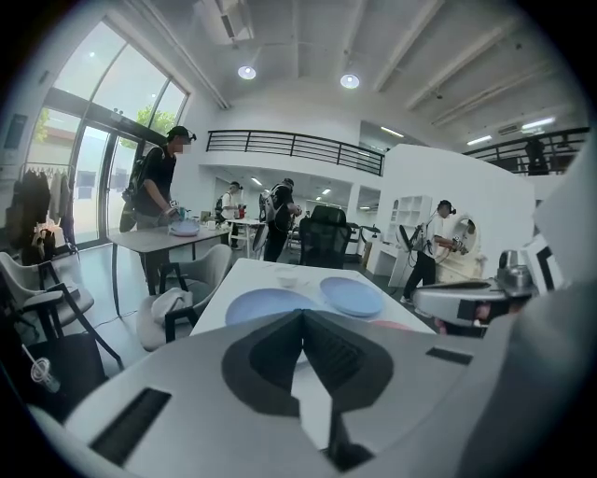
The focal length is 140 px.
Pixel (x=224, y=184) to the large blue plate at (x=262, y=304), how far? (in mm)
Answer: 7029 millimetres
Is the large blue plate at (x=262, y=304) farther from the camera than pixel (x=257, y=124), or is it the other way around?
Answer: pixel (x=257, y=124)
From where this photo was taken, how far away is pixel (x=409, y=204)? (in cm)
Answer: 254 centimetres
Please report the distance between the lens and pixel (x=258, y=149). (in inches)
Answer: 160 inches
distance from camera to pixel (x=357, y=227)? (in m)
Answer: 3.54 metres
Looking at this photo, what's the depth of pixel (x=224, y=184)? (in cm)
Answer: 587 centimetres
